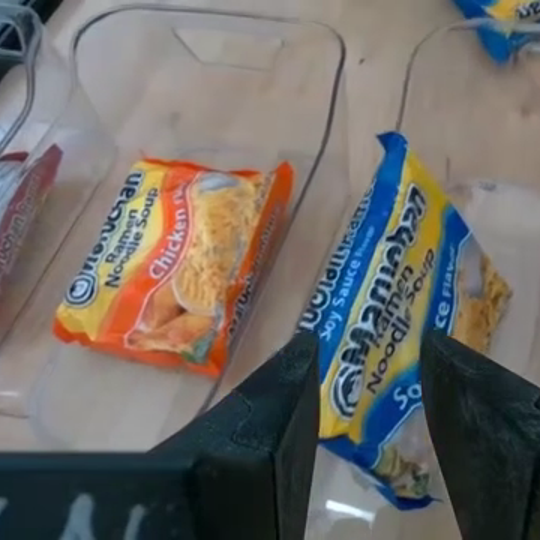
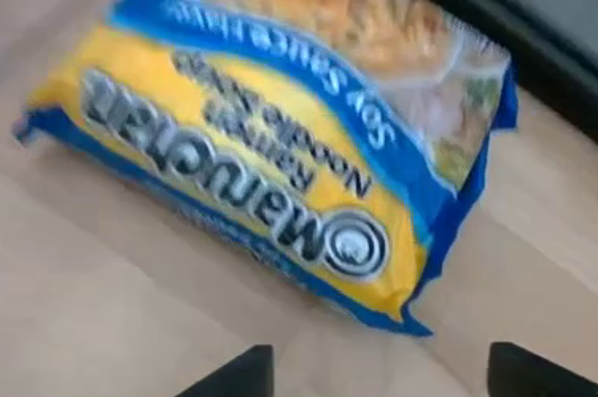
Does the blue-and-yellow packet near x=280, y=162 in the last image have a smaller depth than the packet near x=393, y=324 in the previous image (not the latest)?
Yes

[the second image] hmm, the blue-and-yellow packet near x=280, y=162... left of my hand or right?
Left

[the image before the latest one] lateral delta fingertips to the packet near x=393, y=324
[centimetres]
Right 1.5 centimetres

